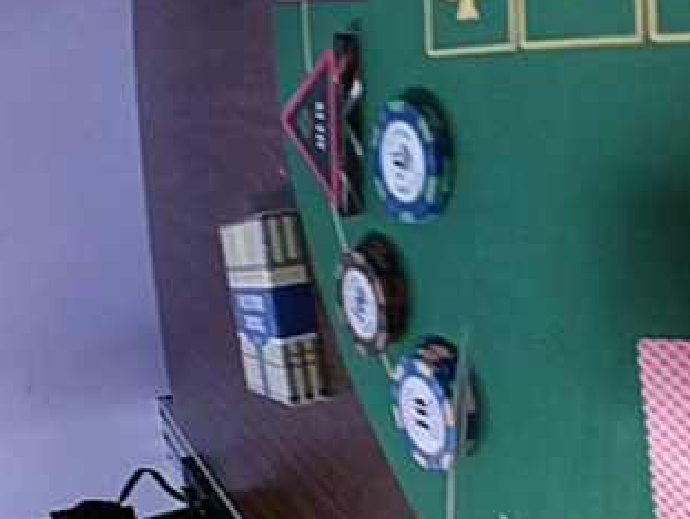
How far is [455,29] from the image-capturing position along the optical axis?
8.48 inches

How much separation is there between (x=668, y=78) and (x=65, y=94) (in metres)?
0.65

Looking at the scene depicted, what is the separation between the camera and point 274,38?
352 millimetres

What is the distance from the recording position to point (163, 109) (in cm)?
58.0

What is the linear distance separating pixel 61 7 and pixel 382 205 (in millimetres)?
542

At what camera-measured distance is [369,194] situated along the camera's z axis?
0.28m

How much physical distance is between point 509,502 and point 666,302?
99 millimetres

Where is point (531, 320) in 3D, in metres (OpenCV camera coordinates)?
(0.052, 0.017, 0.205)

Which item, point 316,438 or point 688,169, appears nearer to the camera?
point 688,169

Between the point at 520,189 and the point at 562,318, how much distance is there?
37 mm

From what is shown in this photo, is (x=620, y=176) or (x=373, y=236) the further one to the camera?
(x=373, y=236)

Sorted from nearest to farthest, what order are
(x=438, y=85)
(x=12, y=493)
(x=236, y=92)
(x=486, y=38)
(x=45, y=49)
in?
(x=486, y=38) < (x=438, y=85) < (x=236, y=92) < (x=45, y=49) < (x=12, y=493)

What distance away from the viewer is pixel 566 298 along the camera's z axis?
190 millimetres

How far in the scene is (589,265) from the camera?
0.592 ft

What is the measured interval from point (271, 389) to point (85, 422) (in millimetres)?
488

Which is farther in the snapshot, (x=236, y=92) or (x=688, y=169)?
(x=236, y=92)

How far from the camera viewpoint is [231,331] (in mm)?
495

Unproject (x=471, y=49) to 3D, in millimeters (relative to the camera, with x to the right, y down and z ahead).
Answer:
(36, -61, 210)

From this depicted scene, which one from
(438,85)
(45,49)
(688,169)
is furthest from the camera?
(45,49)

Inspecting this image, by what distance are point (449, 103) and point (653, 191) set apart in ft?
0.27

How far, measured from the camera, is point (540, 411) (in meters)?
0.21

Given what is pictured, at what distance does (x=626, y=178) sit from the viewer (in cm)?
16.4

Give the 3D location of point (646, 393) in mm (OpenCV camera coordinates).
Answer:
(72, 32, 168)
